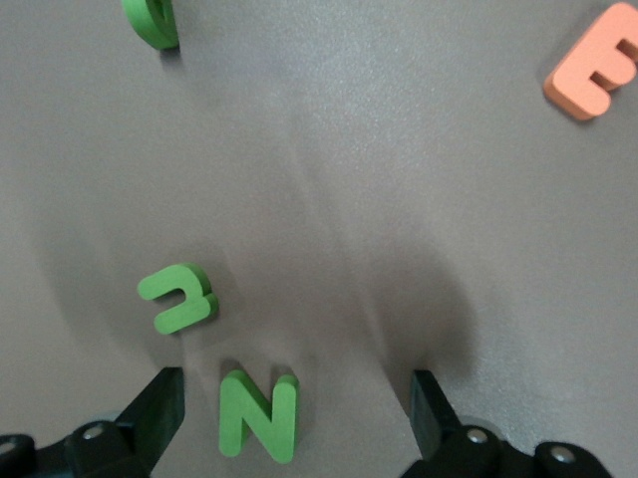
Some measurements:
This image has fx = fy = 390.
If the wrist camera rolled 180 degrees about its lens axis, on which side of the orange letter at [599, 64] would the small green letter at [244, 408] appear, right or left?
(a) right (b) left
(a) right
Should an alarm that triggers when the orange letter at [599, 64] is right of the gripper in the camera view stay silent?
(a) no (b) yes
(a) no
